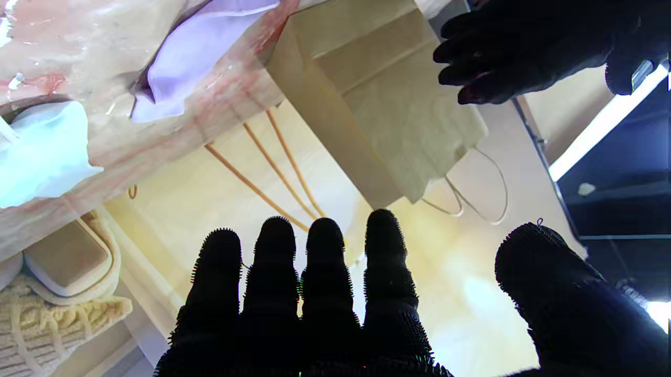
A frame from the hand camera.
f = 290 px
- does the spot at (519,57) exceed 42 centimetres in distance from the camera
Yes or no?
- No
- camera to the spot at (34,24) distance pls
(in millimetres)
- 153 millimetres
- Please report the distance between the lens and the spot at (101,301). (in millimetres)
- 499 millimetres
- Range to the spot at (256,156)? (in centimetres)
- 67.3 centimetres
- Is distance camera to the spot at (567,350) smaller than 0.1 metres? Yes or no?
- Yes
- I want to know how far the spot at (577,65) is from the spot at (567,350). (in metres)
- 0.219 metres
